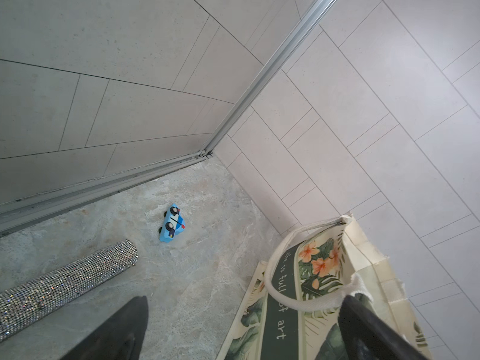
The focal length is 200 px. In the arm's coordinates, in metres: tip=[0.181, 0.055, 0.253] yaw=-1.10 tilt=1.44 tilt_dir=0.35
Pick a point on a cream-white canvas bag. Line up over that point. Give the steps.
Cream-white canvas bag: pixel (322, 270)
Where the gripper would land: below the picture
Error right in the picture ~ 0.202 m
Error up in the picture ~ 0.123 m
Picture right, in the arm's axes = (cos(yaw), sin(yaw)) = (cos(-1.10), sin(-1.10)) = (0.454, -0.891)
Picture up, in the arm's axes = (-sin(yaw), cos(yaw)) = (0.891, 0.454)
Move = error right * picture right + error up * picture up = 0.202 * (0.454, -0.891) + 0.123 * (0.891, 0.454) = (0.201, -0.124) m
Goal = tip + move = (0.181, 0.055) + (0.201, -0.124) = (0.382, -0.069) m
Length of the move = sqrt(0.201**2 + (-0.124)**2) = 0.236 m
Lined up before the move (within 0.02 m)? 0.236 >= 0.02, so no
